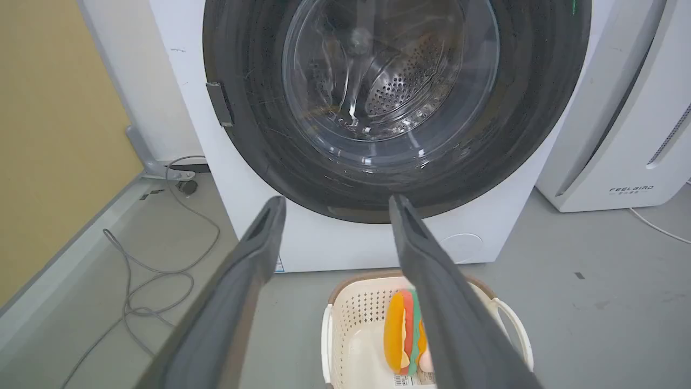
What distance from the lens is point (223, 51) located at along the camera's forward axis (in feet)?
1.093

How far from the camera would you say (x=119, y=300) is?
661 millimetres

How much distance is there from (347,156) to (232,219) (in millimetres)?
273

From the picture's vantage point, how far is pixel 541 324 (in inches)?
21.97

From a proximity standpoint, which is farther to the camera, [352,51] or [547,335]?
[547,335]

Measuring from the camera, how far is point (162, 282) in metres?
0.699

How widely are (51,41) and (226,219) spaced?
0.678 metres

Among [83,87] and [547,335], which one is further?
[83,87]

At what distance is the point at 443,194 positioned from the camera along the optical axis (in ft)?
1.510

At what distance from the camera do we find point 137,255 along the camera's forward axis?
78.3cm

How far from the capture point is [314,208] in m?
0.483

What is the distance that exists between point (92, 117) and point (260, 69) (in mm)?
792

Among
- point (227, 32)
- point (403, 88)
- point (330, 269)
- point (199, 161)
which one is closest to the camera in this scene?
point (227, 32)

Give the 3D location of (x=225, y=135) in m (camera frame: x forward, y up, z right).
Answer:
(0.430, 0.084, -0.190)

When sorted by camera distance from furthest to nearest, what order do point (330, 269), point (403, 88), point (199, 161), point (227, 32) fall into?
point (199, 161)
point (330, 269)
point (403, 88)
point (227, 32)

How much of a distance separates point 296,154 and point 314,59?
14.8cm

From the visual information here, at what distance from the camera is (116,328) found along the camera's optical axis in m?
0.603

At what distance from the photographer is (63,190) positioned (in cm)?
71.3

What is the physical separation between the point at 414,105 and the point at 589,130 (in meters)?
0.575

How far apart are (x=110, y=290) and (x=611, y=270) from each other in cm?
132.0

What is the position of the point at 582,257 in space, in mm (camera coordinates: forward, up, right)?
(684, -190, 646)

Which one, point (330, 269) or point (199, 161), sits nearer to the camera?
point (330, 269)

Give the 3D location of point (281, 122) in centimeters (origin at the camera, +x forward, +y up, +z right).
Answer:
(41.5, 10.2, -9.5)
